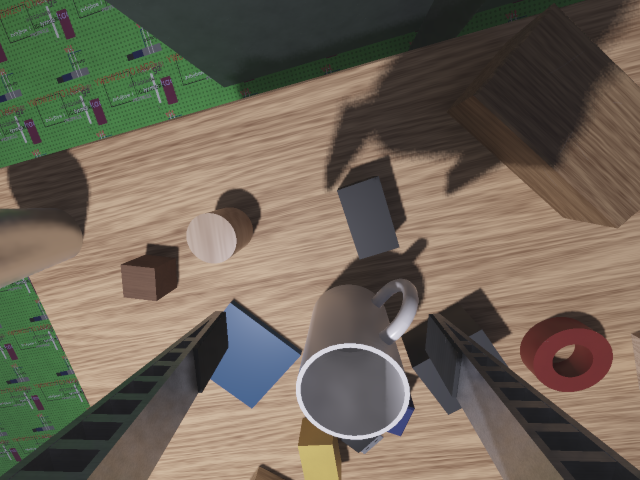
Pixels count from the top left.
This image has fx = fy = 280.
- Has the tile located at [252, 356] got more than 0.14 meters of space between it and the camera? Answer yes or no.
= Yes.
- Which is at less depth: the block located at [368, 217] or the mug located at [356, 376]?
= block
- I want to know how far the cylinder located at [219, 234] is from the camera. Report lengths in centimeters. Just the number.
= 21.3
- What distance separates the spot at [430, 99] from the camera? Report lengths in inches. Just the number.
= 8.5
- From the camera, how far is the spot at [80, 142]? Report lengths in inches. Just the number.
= 41.7
